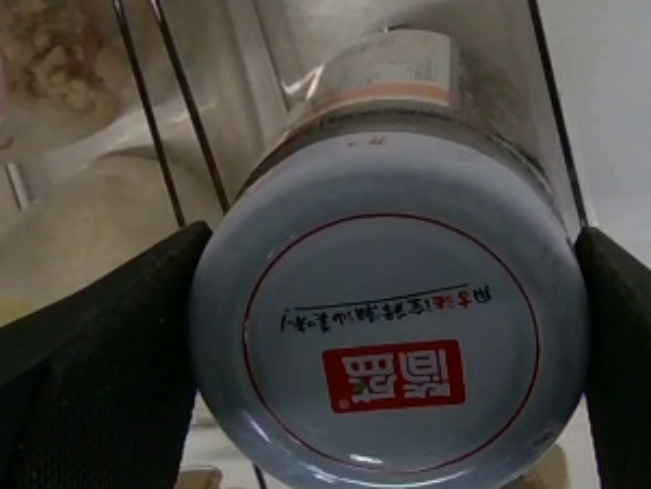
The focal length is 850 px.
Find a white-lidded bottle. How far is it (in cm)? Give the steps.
Location: (390, 347)
Endpoints: (250, 184), (578, 397)
Size in pixels = sqrt((578 - 250)**2 + (397 - 184)**2) = 391 px
True size ~ 5.8 cm
Depth = focal length * true size / size in pixels = 850 * 5.8 / 391 = 12.6 cm
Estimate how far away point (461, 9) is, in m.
0.23
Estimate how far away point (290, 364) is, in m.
0.13
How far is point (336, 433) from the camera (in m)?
0.13
